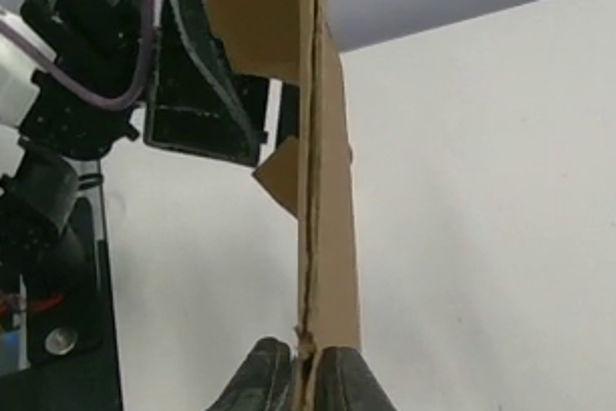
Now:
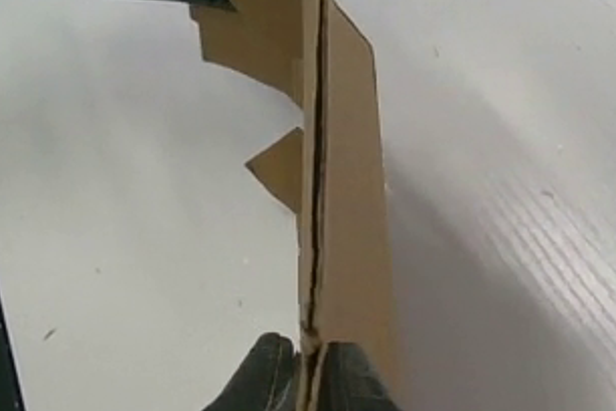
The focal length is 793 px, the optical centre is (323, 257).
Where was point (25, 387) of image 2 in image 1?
out of view
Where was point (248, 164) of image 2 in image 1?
out of view
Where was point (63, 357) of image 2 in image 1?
out of view
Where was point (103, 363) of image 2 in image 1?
out of view
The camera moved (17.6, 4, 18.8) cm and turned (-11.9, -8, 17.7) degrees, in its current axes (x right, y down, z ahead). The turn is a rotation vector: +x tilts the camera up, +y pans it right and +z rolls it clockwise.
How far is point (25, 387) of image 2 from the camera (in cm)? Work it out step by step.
Match in image 1: out of view, so can't triangulate
Depth by eye ~ 45.5 cm
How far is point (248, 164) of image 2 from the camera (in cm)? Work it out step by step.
Match in image 1: out of view, so can't triangulate
Depth by eye ~ 43.2 cm
